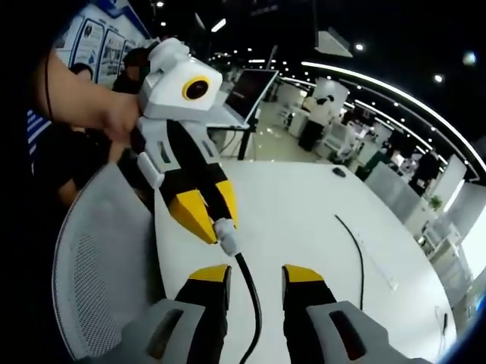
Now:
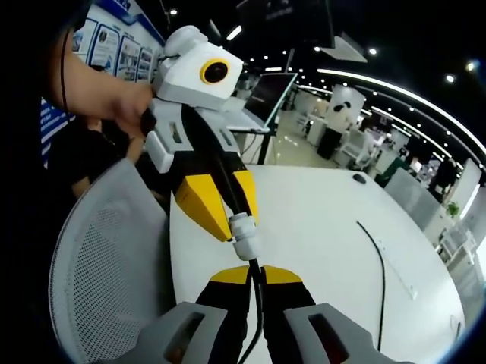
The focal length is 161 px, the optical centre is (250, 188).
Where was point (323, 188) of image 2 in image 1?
[302, 182]
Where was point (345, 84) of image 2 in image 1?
[329, 77]
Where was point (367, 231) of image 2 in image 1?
[345, 225]
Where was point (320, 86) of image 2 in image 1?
[303, 78]
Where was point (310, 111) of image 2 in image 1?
[292, 102]
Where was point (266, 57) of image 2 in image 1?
[249, 49]
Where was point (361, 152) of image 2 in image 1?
[342, 144]
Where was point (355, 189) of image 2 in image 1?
[335, 183]
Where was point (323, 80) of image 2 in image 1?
[306, 73]
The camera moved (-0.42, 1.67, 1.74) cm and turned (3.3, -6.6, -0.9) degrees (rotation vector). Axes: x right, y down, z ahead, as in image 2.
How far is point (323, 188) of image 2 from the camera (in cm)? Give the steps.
Same point in image 1: (302, 182)
Lens distortion: too large to triangulate
Depth ≈ 60.4 cm
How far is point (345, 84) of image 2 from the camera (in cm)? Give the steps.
Same point in image 1: (329, 77)
Lens distortion: too large to triangulate
Depth ≈ 396.3 cm
